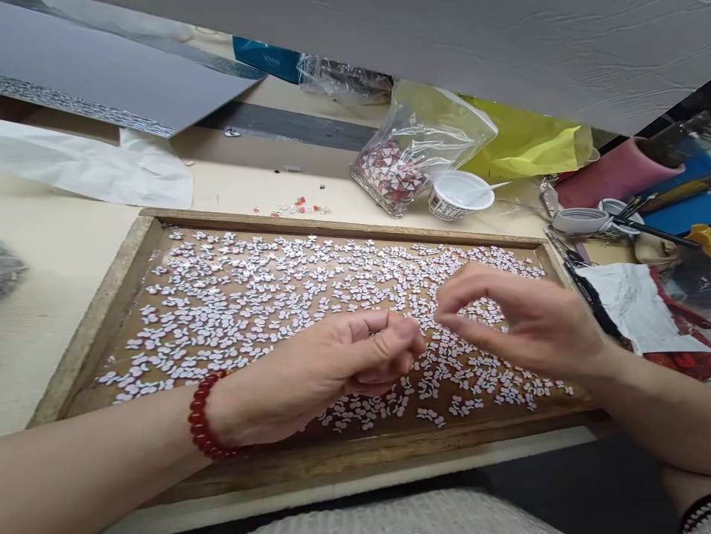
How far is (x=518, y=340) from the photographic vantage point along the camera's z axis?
0.124 m

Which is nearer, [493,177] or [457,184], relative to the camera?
[457,184]

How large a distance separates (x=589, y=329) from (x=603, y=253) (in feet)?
1.167

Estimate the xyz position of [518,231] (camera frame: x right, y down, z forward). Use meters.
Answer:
(0.257, -0.074, 0.335)

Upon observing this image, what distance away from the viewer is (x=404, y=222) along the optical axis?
305 millimetres

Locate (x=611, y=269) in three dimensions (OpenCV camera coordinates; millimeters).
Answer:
(356, 4, 279)

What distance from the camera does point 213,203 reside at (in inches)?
11.13

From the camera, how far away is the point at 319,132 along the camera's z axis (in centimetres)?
36.8

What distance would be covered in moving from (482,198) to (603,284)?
0.220 m

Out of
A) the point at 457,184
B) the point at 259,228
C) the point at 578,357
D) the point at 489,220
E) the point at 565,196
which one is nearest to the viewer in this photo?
the point at 578,357

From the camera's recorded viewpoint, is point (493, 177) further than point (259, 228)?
Yes

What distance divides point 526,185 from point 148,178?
538mm

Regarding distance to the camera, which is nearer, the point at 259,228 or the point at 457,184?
the point at 259,228

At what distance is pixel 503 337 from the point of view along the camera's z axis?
0.412 ft

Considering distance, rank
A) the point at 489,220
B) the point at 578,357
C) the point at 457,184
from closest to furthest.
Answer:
the point at 578,357
the point at 457,184
the point at 489,220

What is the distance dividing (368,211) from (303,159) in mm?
137

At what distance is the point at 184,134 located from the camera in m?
0.329

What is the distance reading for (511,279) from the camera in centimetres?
12.6

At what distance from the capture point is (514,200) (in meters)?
0.362

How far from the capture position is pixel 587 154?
29.3 cm

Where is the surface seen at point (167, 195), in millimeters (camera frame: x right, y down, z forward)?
(-191, -99, 273)

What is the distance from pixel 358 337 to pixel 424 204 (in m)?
0.273

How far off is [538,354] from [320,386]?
0.119 meters
